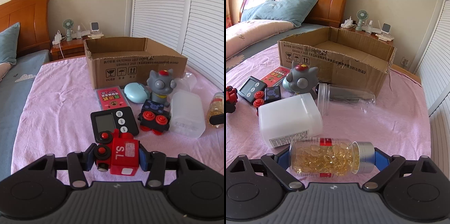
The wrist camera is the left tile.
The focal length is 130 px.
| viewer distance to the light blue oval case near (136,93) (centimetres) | 24.9 |
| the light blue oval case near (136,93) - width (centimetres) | 5.6 |
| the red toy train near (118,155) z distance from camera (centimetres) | 12.4 |
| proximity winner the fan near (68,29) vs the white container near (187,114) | white container |
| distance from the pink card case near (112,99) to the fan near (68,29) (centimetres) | 102.7 |
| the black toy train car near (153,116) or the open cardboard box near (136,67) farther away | open cardboard box |
